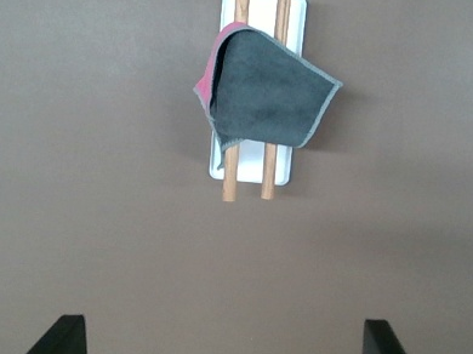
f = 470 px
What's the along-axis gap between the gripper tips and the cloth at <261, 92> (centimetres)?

about 32.6 centimetres

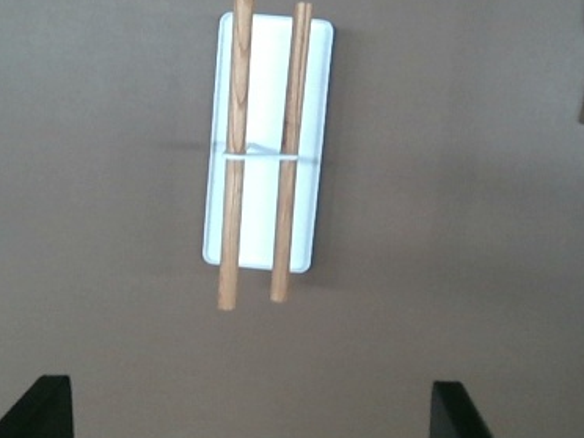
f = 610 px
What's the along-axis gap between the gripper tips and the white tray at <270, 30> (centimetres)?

about 40.9 centimetres

